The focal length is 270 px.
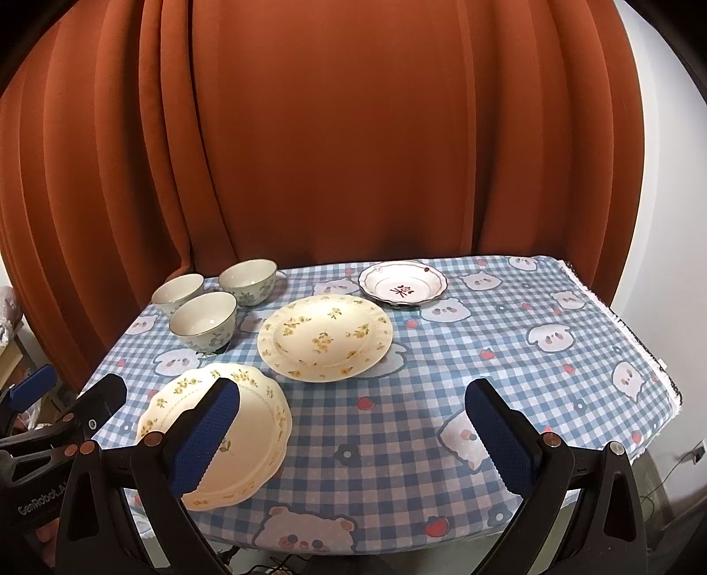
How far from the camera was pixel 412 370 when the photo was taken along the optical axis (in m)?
0.375

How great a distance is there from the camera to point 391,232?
633mm

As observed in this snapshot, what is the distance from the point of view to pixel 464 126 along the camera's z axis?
463 mm

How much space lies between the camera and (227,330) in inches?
15.31

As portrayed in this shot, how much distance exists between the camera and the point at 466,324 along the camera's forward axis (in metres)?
0.452

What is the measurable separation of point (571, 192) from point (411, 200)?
0.496 meters

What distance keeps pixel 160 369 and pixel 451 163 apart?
0.717m

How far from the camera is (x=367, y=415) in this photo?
0.316 metres

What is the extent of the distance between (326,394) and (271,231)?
1.402ft

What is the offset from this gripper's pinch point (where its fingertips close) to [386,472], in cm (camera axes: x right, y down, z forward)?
(3.6, 14.4, 12.1)

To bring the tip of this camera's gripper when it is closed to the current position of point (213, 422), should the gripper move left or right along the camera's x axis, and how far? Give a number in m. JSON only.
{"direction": "left", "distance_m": 0.051}

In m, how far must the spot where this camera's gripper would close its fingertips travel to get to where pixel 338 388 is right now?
0.240

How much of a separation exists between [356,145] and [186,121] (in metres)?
0.388

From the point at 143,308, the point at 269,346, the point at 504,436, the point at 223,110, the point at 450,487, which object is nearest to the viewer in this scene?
the point at 504,436

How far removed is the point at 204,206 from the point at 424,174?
1.666 ft

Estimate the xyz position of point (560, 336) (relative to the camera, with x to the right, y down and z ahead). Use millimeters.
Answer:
(390, 61, 396)

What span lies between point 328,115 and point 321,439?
22.60 inches

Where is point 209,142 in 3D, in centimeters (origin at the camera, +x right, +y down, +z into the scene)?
(-31.5, -35.7, 46.5)

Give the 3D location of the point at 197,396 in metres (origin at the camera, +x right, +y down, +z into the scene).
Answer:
(-0.214, 0.130, 0.321)

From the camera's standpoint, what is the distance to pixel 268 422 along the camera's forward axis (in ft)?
0.958

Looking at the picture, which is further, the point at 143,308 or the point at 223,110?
the point at 143,308

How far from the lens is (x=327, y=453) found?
27.4 centimetres

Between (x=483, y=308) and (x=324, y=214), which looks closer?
(x=483, y=308)

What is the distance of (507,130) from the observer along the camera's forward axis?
18.54 inches

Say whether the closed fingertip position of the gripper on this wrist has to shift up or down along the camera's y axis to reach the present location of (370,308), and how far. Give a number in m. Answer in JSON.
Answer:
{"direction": "up", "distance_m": 0.028}

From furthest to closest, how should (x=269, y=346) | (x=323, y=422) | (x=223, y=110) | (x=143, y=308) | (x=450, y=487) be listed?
(x=143, y=308), (x=223, y=110), (x=269, y=346), (x=323, y=422), (x=450, y=487)

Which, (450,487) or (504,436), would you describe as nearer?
(504,436)
